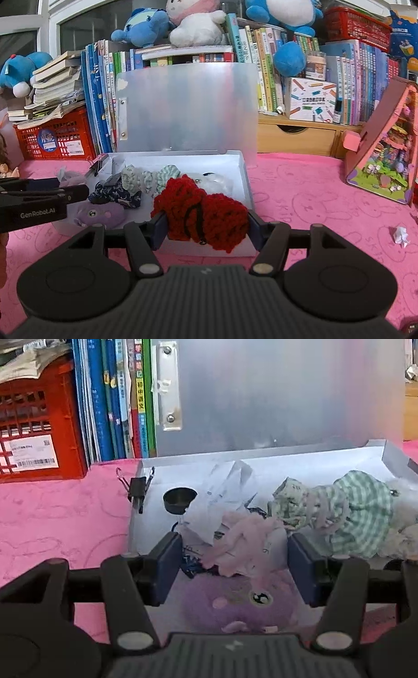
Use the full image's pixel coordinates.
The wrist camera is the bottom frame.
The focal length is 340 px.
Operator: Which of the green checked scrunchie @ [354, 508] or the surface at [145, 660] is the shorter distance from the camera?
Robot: the surface at [145, 660]
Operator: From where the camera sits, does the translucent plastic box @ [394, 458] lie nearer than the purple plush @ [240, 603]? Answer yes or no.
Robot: no
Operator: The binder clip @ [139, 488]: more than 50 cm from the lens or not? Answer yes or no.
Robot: no
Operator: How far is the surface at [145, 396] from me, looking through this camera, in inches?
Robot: about 14.5 in
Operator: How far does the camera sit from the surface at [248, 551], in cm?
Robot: about 15.0 cm
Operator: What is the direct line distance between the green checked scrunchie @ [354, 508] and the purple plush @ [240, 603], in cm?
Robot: about 11.9 cm
